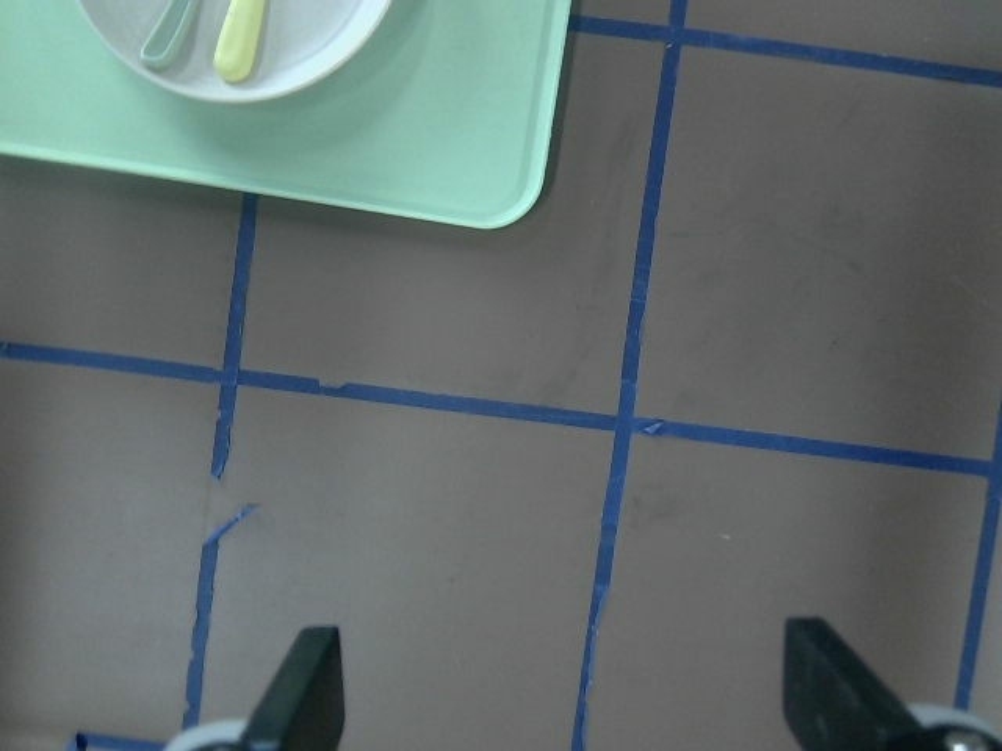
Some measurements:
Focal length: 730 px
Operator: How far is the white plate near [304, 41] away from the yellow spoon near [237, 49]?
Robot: 3.9cm
